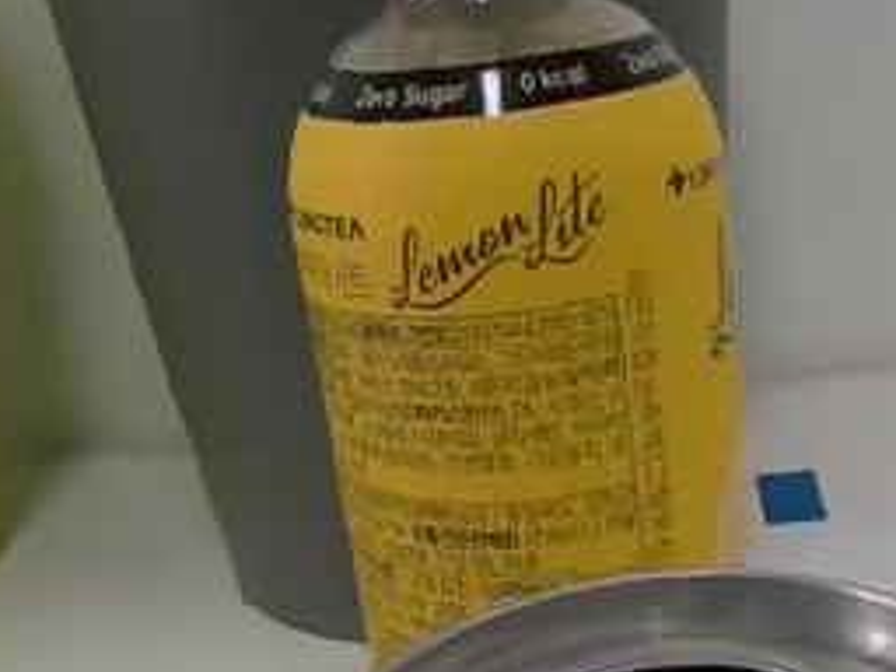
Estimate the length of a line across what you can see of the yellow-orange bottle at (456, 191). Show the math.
Actual size ~ 5.9 cm
Endpoints: (294, 222), (717, 143)
Size in the image = sqrt((717 - 294)**2 + (222 - 143)**2) = 430 px
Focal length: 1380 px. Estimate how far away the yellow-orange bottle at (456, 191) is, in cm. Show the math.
Distance from the camera = focal length * actual size / size in the image = 1380 * 5.9 / 430 = 18.9 cm
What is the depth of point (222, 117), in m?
0.326
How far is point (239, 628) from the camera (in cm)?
39.9
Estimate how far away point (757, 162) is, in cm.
51.3
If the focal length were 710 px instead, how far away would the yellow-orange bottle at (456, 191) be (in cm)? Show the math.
Distance from the camera = focal length * actual size / size in the image = 710 * 5.9 / 430 = 9.7 cm
